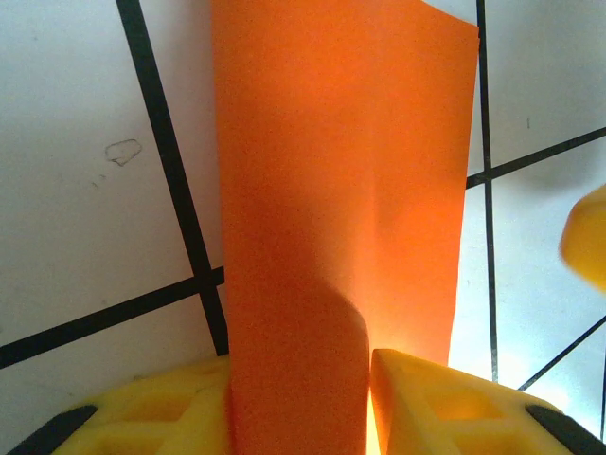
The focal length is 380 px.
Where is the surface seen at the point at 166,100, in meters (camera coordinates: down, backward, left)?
(-0.025, -0.072, 0.026)

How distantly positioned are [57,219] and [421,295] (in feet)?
0.32

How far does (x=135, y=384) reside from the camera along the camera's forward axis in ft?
0.23

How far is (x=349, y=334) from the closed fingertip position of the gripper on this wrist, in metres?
0.02

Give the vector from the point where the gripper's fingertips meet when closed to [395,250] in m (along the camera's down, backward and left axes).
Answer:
(-0.028, -0.009, -0.024)

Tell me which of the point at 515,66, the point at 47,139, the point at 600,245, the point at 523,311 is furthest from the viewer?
the point at 523,311

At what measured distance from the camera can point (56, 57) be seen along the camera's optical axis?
0.06 metres

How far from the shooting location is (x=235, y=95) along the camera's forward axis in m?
0.07

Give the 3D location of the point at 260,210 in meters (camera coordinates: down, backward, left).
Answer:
(-0.003, -0.070, 0.007)

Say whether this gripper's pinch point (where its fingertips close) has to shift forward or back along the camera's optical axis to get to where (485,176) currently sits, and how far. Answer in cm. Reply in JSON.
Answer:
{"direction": "forward", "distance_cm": 3.2}

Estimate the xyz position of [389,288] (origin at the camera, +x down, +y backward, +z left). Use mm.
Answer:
(16, -104, -24)

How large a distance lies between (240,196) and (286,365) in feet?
0.11

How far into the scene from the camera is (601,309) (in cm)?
19.4

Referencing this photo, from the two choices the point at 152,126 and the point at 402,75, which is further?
the point at 402,75

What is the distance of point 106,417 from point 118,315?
20 millimetres

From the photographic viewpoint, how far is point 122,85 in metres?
0.07

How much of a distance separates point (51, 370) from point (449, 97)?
11.7 centimetres

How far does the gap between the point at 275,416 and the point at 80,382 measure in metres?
0.04

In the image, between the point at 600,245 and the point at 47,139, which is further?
the point at 600,245

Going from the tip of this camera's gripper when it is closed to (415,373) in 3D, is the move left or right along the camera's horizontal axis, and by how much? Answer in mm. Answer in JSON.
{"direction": "right", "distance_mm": 22}

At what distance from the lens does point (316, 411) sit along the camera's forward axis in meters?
0.08

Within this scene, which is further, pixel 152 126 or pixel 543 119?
pixel 543 119

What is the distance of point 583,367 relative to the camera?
7.64 inches

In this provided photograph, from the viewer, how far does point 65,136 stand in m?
0.07

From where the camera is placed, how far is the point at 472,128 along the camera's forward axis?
11.9 cm

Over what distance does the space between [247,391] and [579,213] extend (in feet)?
0.28

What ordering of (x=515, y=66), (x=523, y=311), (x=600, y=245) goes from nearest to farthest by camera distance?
(x=600, y=245) < (x=515, y=66) < (x=523, y=311)
